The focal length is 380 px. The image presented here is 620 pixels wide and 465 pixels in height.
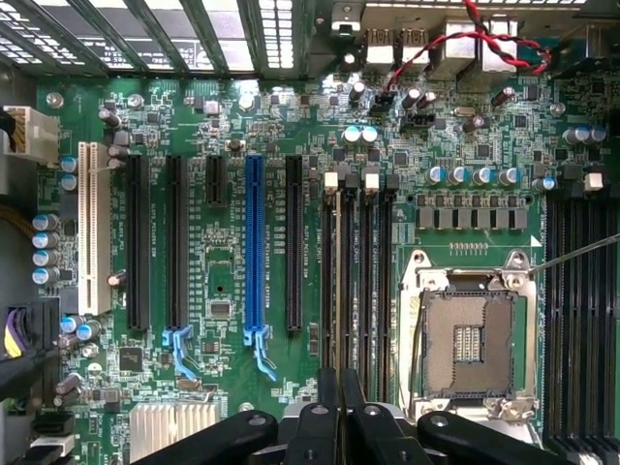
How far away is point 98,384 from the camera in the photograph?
202 millimetres

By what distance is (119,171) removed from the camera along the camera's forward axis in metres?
0.200

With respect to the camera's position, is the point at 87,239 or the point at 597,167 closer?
the point at 87,239

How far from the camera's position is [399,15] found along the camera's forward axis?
0.582 feet

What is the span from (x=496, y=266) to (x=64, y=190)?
237mm

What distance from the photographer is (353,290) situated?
0.206 meters

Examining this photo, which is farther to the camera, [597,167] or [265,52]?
[597,167]

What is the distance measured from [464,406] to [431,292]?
0.215 ft

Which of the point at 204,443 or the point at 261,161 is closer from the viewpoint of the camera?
the point at 204,443

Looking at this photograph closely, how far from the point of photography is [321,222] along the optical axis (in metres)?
0.206

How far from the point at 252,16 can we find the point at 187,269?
125mm

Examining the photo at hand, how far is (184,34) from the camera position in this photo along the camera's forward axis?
0.662ft

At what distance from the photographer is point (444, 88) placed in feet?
0.682

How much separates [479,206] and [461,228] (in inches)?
0.61

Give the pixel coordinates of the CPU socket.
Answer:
[472,334]

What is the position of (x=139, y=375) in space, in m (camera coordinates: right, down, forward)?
(-0.091, 0.074, 0.204)

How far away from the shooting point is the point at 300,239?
0.667 ft

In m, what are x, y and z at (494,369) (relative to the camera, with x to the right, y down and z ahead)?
(0.102, 0.073, 0.209)
